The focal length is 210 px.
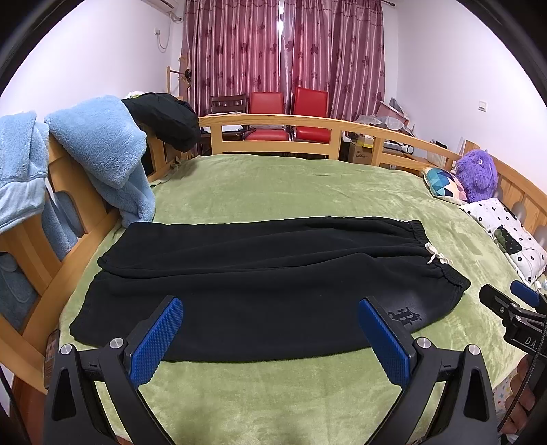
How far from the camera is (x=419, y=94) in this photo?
4.695 ft

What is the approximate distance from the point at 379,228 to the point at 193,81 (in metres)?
2.498

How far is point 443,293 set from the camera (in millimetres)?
379

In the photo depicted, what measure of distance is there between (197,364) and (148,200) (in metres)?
0.546

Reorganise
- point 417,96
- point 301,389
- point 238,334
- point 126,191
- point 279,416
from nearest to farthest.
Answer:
point 279,416 < point 301,389 < point 238,334 < point 126,191 < point 417,96

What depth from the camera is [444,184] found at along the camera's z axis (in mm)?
879

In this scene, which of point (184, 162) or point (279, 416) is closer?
point (279, 416)

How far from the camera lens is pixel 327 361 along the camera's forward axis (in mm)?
295

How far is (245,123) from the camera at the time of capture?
0.993 meters

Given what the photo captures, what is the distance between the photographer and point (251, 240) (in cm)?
50.5

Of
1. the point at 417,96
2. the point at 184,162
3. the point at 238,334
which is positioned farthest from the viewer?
the point at 417,96

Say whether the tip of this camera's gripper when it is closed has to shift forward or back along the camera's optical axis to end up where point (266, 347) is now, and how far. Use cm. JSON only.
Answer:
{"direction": "forward", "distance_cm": 18.3}

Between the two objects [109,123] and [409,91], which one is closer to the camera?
[109,123]

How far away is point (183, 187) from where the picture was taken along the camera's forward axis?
0.818 meters

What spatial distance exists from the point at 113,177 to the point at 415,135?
259.4 centimetres

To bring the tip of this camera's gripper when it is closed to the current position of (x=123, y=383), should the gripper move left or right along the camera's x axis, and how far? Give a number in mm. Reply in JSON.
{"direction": "left", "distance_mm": 50}

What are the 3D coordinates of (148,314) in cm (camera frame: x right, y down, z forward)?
(-24.1, 15.0, 34.4)

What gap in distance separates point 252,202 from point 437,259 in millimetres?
629

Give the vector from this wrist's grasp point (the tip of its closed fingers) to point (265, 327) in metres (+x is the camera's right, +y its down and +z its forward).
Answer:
(-0.008, 0.122, 0.214)

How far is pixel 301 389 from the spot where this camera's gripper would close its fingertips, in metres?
0.239

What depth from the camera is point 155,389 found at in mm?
230

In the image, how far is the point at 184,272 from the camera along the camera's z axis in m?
0.418

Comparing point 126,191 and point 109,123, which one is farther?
point 126,191

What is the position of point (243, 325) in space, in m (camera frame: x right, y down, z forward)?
(-0.047, 0.155, 0.347)

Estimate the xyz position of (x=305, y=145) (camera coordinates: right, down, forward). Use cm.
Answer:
(19.6, -50.6, 107.1)

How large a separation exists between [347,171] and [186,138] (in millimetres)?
791

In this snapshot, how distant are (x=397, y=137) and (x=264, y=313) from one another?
122.2cm
